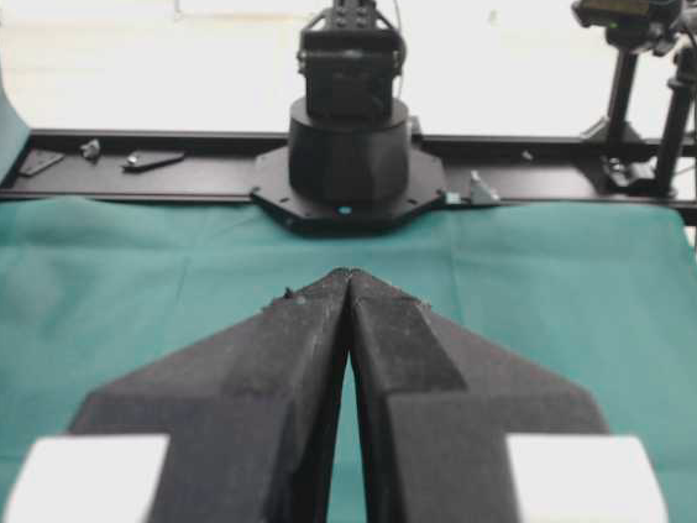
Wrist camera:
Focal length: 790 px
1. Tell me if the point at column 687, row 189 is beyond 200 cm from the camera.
no
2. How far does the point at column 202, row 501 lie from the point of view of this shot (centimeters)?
It's about 4.9 cm away.
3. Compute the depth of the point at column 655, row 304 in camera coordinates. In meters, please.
Close to 0.629 m.
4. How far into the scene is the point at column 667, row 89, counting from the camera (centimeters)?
It's about 81.1 cm away.
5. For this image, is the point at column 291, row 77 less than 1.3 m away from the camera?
no
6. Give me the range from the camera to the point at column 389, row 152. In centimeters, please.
It's 71.8 cm away.
